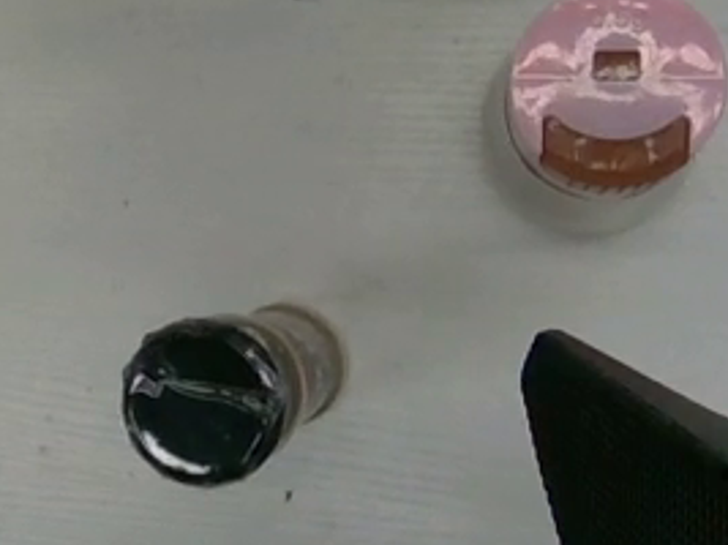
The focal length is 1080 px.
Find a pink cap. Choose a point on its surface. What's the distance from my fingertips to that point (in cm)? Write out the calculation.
Where the fingertips would meet: pixel (216, 331), depth ≈ 14.9 cm
Pink cap: pixel (620, 64), depth ≈ 23.6 cm
Forward = object depth − fingertip depth = 23.6 − 14.9 = 8.7 cm
Right of the fingertips ≈ 8.8 cm
Down from the fingertips ≈ -4.8 cm
Total distance = √(forward² + right² + down²) = √(8.7² + 8.8² + (-4.8)²) = 13.3 cm
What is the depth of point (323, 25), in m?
0.363
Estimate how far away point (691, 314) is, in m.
0.329
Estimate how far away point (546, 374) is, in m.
0.135
